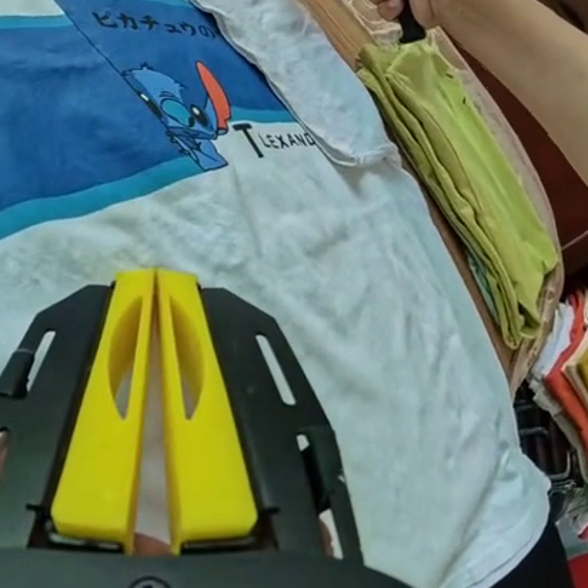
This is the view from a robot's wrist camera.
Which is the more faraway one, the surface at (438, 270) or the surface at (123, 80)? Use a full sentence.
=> Of the pair the surface at (438, 270) and the surface at (123, 80), the one farther out is the surface at (438, 270).
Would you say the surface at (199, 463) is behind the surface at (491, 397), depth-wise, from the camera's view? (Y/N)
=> N
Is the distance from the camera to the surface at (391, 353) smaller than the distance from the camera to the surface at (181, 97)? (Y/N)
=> N
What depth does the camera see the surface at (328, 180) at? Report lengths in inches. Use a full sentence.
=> In this image, the depth of the surface at (328, 180) is roughly 13.9 in.
